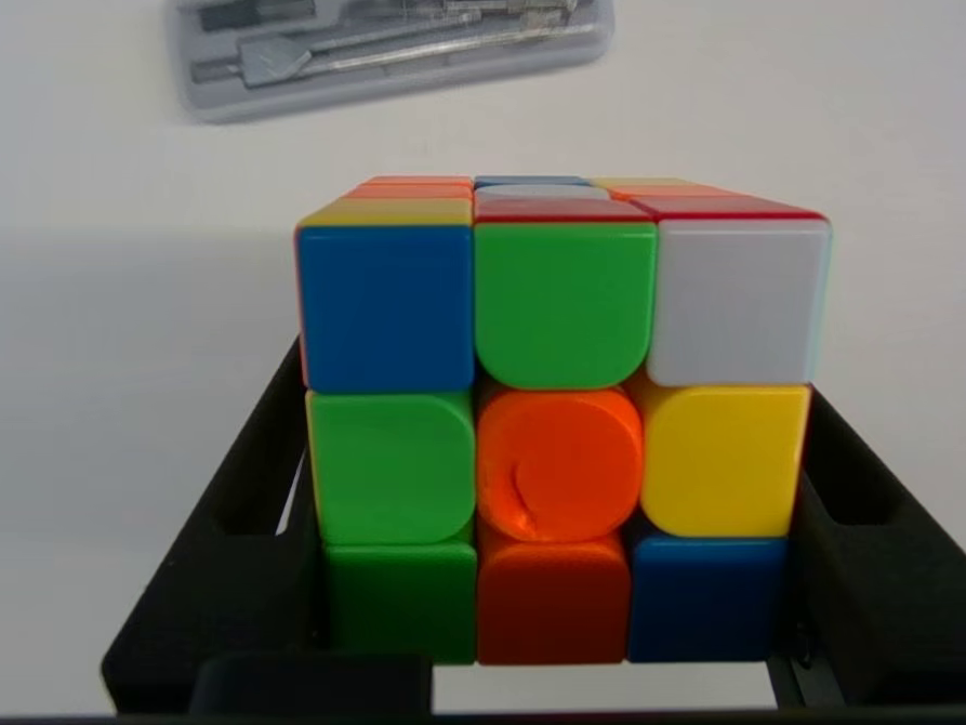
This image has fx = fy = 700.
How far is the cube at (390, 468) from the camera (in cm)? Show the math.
Actual span: about 1.8 cm
Edge pixels: (313, 469), (473, 468)
Span in the image = sqrt((473 - 313)^2 + (469 - 468)^2) = 160 px
Depth = focal length * actual span / span in the image = 700 * 1.8 / 160 = 7.9 cm
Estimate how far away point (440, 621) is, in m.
0.086
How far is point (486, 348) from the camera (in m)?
0.077
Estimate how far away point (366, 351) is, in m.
0.075
